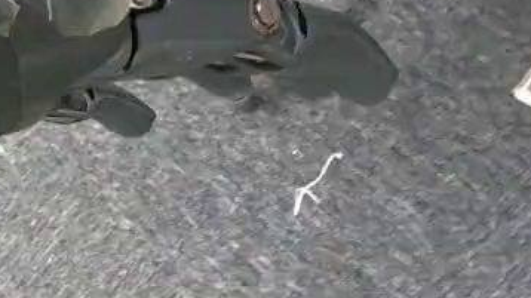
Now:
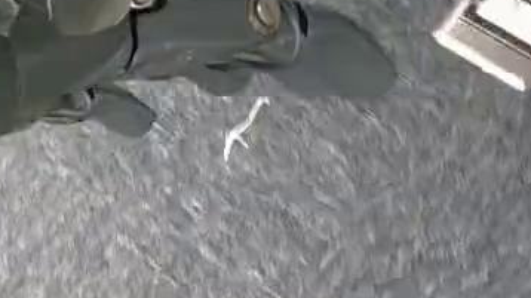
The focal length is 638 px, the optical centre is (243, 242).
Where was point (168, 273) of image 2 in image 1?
out of view
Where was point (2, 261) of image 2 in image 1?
out of view
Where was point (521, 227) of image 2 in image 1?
out of view
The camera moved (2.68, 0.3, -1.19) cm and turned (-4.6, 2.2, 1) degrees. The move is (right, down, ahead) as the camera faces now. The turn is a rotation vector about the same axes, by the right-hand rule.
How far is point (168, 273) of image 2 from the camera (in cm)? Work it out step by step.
Match in image 1: out of view, so can't triangulate
Estimated depth ≈ 38.4 cm
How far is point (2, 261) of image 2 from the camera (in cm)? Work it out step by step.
Match in image 1: out of view, so can't triangulate
Estimated depth ≈ 41.3 cm
